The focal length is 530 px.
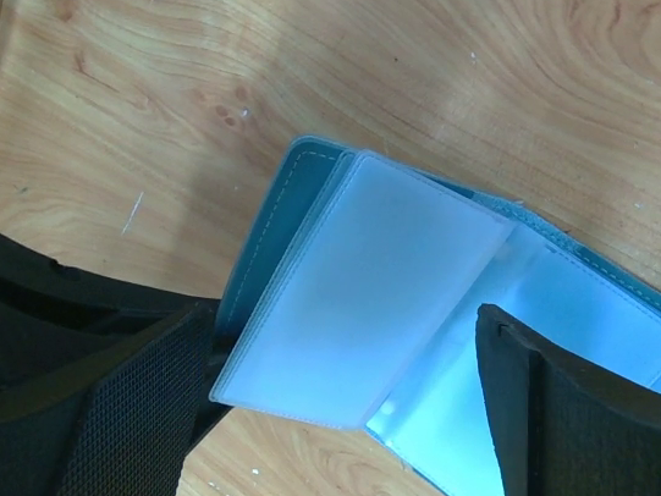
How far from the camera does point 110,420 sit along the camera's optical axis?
93 mm

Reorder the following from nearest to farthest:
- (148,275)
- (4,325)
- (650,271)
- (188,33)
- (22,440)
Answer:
(22,440)
(4,325)
(650,271)
(188,33)
(148,275)

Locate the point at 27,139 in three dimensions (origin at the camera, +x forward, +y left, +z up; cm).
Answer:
(24.5, 13.6, 4.9)

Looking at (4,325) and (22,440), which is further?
(4,325)

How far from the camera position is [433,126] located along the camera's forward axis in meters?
0.174

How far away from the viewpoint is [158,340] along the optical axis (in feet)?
0.377

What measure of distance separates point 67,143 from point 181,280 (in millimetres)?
79

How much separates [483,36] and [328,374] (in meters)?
0.119

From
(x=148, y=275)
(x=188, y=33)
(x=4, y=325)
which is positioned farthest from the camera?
(x=148, y=275)

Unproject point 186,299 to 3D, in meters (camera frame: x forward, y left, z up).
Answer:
(0.170, 0.045, -0.017)

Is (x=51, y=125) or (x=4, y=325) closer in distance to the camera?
(x=4, y=325)

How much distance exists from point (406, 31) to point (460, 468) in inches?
6.01

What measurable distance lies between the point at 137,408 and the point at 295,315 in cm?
6.0

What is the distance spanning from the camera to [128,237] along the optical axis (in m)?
0.233

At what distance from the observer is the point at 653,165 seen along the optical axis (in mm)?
151

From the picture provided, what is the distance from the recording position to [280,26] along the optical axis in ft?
0.618

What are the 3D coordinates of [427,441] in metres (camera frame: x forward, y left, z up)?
(0.188, -0.035, -0.070)

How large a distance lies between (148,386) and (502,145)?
0.125 meters

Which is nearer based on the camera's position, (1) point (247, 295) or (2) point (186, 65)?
(1) point (247, 295)

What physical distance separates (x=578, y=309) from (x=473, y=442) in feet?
0.197

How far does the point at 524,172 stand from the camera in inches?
6.51

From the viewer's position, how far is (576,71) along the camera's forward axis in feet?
0.506

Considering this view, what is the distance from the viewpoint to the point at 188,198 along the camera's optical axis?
217 mm
